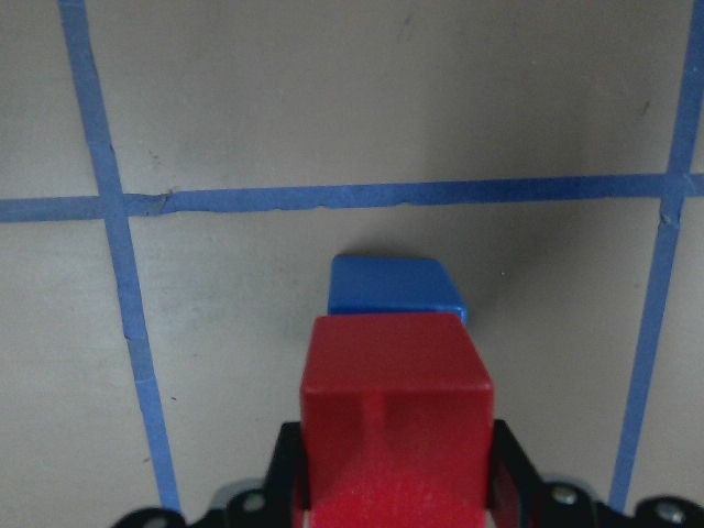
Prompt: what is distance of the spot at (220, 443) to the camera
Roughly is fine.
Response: about 26 cm

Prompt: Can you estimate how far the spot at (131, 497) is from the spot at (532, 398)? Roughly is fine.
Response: about 21 cm

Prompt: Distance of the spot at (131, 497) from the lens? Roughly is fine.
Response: about 27 cm

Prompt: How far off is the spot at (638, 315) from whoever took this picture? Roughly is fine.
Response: about 24 cm

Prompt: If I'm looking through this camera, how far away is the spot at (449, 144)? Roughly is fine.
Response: about 21 cm

